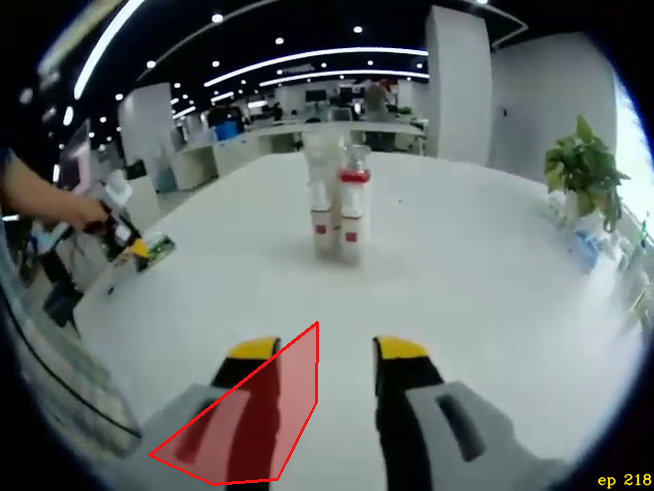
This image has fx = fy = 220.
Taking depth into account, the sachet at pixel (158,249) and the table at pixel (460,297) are 0.60 meters apart.
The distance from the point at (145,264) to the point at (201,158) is 3.66 meters.
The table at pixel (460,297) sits 0.25 meters from the camera.
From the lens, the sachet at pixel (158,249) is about 0.39 meters away.
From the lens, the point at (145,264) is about 0.34 meters away.
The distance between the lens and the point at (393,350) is 0.09 meters.
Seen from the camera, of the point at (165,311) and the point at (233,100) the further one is the point at (233,100).
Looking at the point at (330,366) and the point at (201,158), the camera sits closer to the point at (330,366).
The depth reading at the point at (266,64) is 3.78 meters.
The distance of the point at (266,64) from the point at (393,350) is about 6.04 meters.
